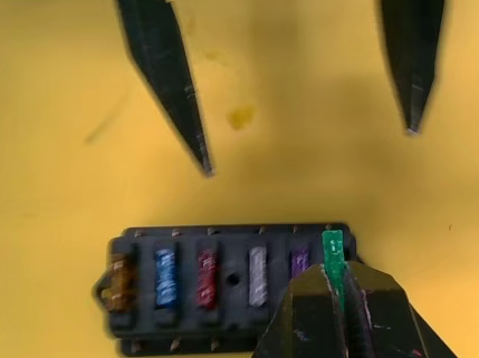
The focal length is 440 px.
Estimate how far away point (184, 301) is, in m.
0.15
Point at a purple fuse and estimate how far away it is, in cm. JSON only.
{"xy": [300, 255], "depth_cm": 15.4}
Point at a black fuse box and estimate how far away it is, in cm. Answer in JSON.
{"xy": [146, 328], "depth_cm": 14.9}
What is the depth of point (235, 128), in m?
0.20
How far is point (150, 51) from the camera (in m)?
0.13
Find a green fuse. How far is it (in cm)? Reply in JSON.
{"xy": [333, 239], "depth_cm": 10.5}
